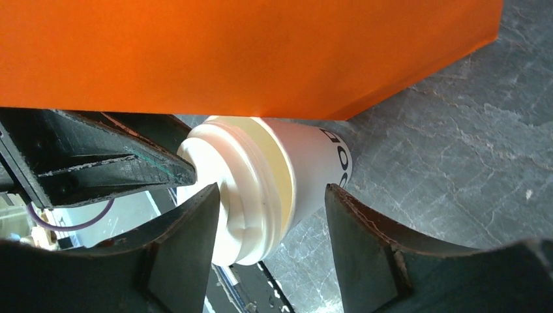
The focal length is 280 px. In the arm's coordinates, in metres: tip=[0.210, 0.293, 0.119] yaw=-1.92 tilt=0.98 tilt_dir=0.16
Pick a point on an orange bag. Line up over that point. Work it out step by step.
Orange bag: pixel (281, 59)
Going straight down, the gripper lands at: (272, 189)
Offset right in the picture ≈ 0.029 m
Offset up in the picture ≈ 0.056 m
Picture right, in the arm's axes = (cos(yaw), sin(yaw)) = (cos(-1.92), sin(-1.92)) = (-0.342, -0.940)
Picture up, in the arm's axes = (-sin(yaw), cos(yaw)) = (0.940, -0.342)
Move = offset right * picture right + offset up * picture up = 0.029 * (-0.342, -0.940) + 0.056 * (0.940, -0.342) = (0.043, -0.046) m
Goal = tip + move = (0.210, 0.293) + (0.043, -0.046) = (0.253, 0.247) m
Distance to move = sqrt(0.043^2 + (-0.046)^2) = 0.063 m
Lined up to begin with (within 0.02 m)? 0.063 >= 0.02, so no
